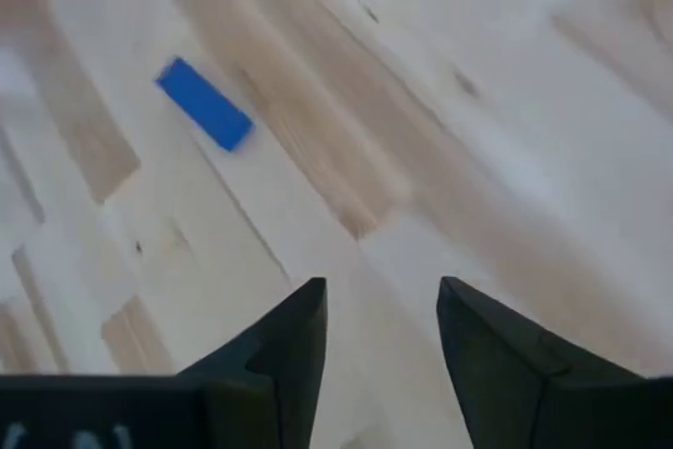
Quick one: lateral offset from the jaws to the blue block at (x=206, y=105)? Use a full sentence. The left/right gap between the gripper fingers and the blue block at (x=206, y=105) measures 0.110 m to the left.
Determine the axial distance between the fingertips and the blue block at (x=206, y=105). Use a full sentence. Only counting the approach direction, the blue block at (x=206, y=105) is forward of the fingertip plane by 0.211 m.
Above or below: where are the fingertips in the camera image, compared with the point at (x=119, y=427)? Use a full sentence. In the camera image, the fingertips are above the point at (x=119, y=427).
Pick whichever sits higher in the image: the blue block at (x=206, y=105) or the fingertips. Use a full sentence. In the image, the blue block at (x=206, y=105) appears higher than the fingertips.
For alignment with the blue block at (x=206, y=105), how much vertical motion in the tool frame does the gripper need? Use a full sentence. From the hand camera's perspective, the blue block at (x=206, y=105) is offset from the gripper centerline by 0.036 m up.
